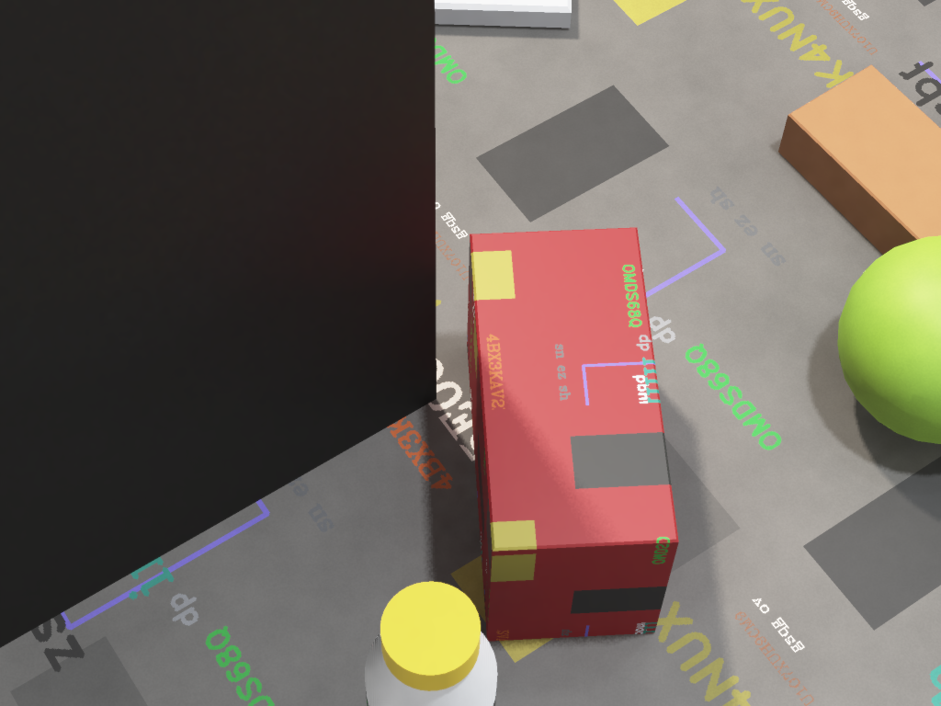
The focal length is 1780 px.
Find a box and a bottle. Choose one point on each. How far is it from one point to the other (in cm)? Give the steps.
Box: pixel (870, 158), depth ≈ 73.9 cm
Bottle: pixel (430, 652), depth ≈ 52.6 cm
Gap across the image ≈ 24.6 cm
Depth gap = 73.9 - 52.6 = 21.3 cm
Total distance = sqrt(gap across the image^2 + depth gap^2) = sqrt(24.6^2 + 21.3^2) = 32.5 cm
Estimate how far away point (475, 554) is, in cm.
67.2
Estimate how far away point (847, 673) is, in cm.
64.9
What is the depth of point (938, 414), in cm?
65.4
